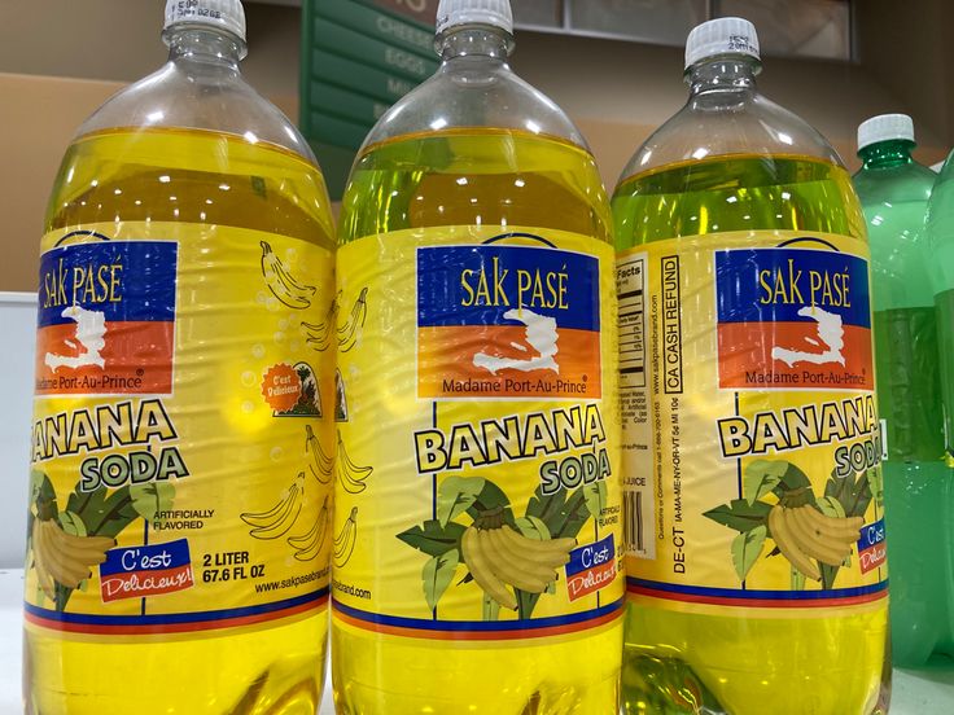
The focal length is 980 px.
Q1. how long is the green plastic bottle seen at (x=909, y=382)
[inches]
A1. 10.7

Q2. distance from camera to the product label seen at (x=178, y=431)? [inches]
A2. 14.4

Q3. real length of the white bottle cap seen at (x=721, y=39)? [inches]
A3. 1.2

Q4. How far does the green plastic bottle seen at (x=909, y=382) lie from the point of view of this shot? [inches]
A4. 19.0

